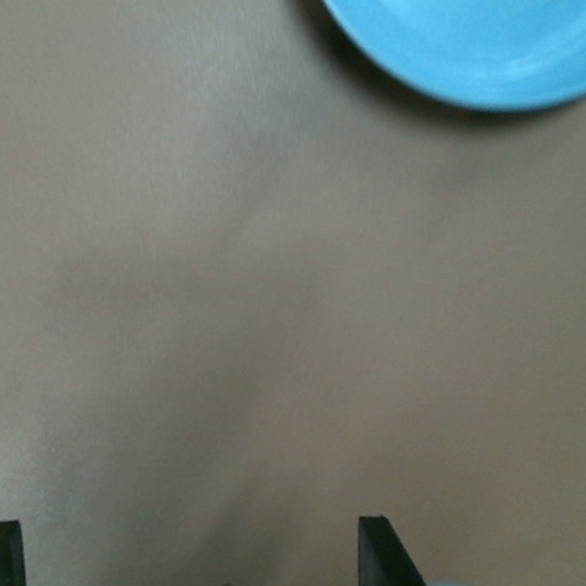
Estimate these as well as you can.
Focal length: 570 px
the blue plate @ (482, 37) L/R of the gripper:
Right.
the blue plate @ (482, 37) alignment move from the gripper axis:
Right 13.0 centimetres and up 17.9 centimetres.
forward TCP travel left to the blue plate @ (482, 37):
11.9 centimetres.
